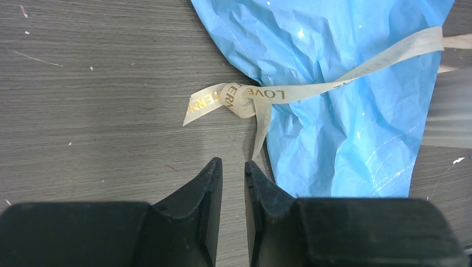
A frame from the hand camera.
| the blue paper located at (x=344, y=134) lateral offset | right 11.2 cm |
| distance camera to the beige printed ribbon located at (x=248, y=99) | 25.6 cm |
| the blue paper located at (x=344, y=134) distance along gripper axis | 7.3 cm |
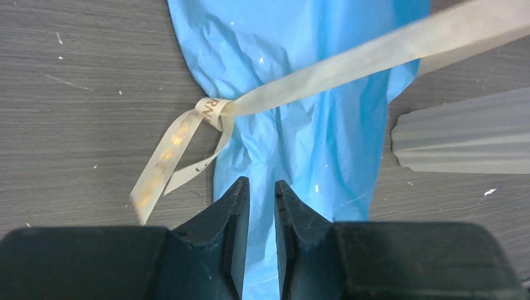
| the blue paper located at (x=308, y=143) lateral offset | right 4.1 cm |
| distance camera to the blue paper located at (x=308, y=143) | 24.0 cm |
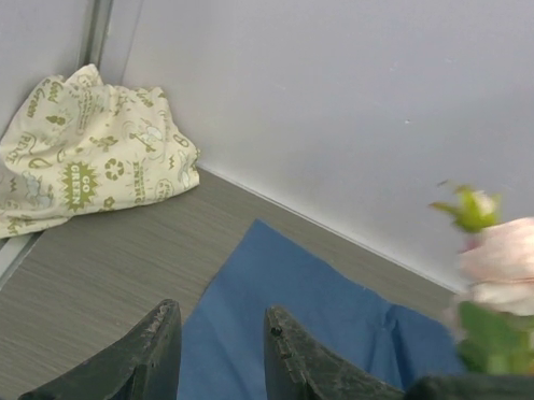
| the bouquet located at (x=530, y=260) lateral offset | right 17.5 cm |
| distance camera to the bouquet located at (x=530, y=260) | 26.2 cm |
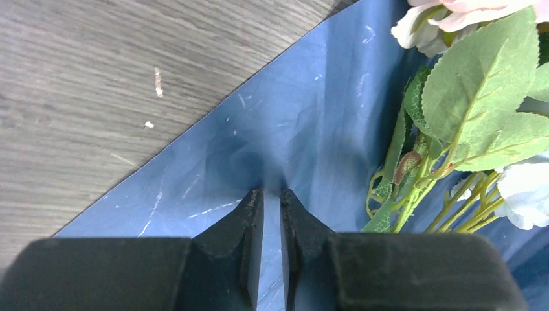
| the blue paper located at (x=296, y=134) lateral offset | right 1.3 cm |
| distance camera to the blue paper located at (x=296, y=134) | 13.4 cm |
